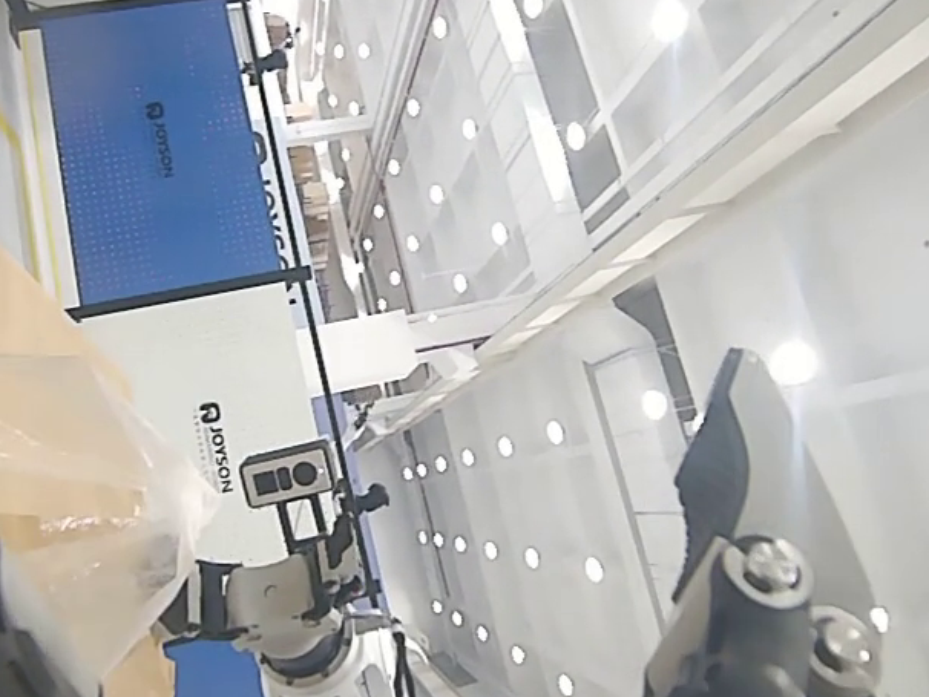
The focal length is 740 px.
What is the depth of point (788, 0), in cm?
433.6
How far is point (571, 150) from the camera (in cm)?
545.6
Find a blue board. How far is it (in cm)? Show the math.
Location: (151, 118)
Endpoints: (60, 164), (250, 128)
Apparent span = √((250 - 60)² + (164 - 128)²) = 193 px
Actual span ≈ 90.5 cm
Distance = focal length × actual span / apparent span = 740 × 90.5 / 193 = 347.0 cm
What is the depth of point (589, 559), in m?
5.97
